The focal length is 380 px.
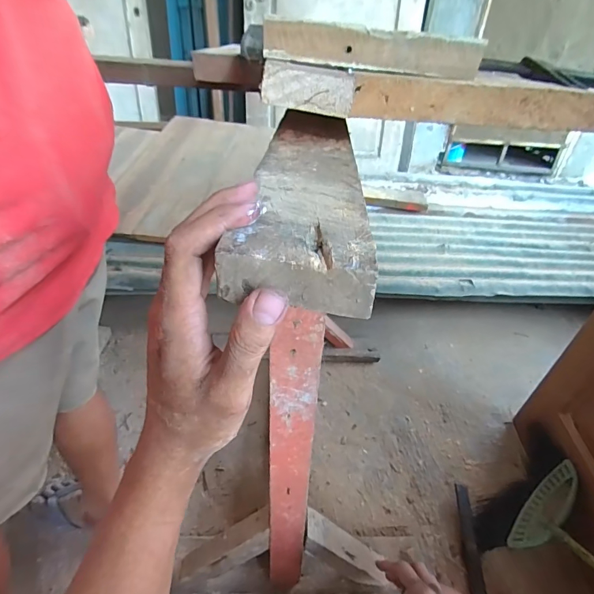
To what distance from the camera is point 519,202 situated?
2015 mm

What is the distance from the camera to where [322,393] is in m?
1.18

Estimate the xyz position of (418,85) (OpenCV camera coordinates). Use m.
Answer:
(0.102, -0.177, 0.322)

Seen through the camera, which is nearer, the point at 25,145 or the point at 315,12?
the point at 25,145

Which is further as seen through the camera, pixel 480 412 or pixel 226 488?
pixel 480 412

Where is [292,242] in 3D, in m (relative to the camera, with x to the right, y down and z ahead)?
(-0.003, -0.030, 0.208)

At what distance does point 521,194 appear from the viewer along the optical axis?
6.733 feet

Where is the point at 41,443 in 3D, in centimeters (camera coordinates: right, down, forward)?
(-34.6, 19.8, 52.0)

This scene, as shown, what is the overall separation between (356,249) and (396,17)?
263.3 centimetres

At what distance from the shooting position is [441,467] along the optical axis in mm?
1023

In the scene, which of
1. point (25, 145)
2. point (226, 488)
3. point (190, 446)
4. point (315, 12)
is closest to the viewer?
point (190, 446)

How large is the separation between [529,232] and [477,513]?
4.478 feet

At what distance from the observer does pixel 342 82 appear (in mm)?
305

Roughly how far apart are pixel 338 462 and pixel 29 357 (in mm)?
802

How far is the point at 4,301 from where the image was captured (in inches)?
14.41

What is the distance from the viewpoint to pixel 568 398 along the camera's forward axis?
0.93 metres

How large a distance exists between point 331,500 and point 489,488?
1.363ft

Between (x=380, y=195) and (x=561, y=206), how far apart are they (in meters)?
1.04

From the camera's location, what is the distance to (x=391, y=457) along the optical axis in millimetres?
1044

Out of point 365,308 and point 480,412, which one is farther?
point 480,412

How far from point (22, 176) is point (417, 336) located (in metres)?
1.35

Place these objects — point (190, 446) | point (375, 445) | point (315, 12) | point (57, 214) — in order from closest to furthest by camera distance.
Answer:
point (190, 446)
point (57, 214)
point (375, 445)
point (315, 12)

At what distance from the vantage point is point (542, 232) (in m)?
1.82
